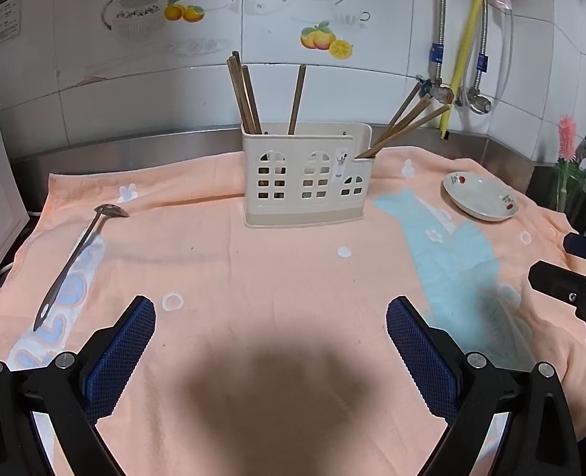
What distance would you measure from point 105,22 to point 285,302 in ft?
1.639

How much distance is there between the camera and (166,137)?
420 mm

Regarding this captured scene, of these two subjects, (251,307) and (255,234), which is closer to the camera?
(251,307)

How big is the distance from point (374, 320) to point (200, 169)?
35.3cm

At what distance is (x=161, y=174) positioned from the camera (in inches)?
17.52

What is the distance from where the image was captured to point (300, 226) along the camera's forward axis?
17.14 inches

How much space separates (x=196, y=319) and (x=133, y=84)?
0.380 m

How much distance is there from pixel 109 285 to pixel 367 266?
13.02 inches

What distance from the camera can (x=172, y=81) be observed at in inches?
15.30

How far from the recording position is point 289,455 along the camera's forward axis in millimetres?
186

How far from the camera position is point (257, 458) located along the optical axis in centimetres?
18.1

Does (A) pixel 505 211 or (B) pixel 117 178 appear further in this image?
(A) pixel 505 211

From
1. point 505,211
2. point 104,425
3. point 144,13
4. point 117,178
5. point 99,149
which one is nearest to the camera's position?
point 104,425

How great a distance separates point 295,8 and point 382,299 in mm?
460

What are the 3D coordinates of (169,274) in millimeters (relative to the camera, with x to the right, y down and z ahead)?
(-151, 47, 330)

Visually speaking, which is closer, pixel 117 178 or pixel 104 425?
pixel 104 425

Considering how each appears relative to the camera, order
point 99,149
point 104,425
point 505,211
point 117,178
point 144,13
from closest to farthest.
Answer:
1. point 104,425
2. point 144,13
3. point 99,149
4. point 117,178
5. point 505,211

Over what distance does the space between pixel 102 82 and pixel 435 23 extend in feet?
2.134

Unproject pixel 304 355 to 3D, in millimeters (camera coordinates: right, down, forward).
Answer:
(13, 115, 266)

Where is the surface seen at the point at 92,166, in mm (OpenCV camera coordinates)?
(-349, -120, 403)

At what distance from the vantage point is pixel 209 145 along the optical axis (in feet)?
1.473

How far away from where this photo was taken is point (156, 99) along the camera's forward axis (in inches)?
15.68

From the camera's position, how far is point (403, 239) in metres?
0.429
